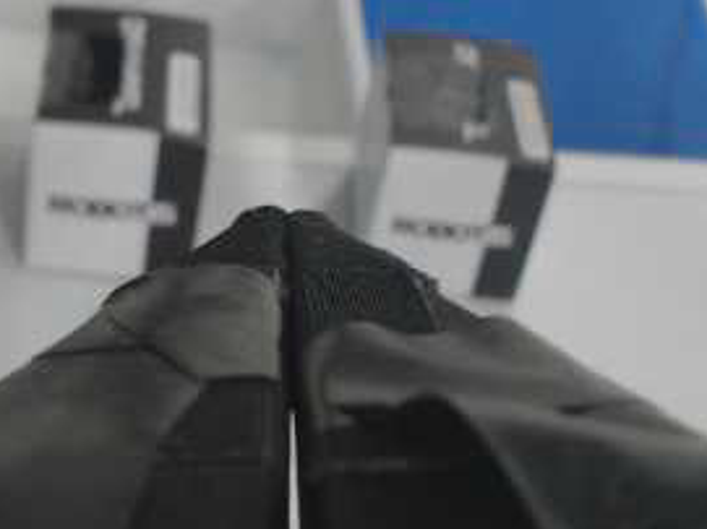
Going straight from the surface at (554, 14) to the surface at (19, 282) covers 35.3 centimetres.
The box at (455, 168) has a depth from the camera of 46.2 centimetres.
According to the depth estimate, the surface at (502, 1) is 74.3 centimetres from the camera.
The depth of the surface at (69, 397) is 10.1 centimetres.
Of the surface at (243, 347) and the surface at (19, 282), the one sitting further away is the surface at (19, 282).
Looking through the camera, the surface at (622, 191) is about 54.7 centimetres away.
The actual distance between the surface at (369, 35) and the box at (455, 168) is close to 25.3 centimetres.
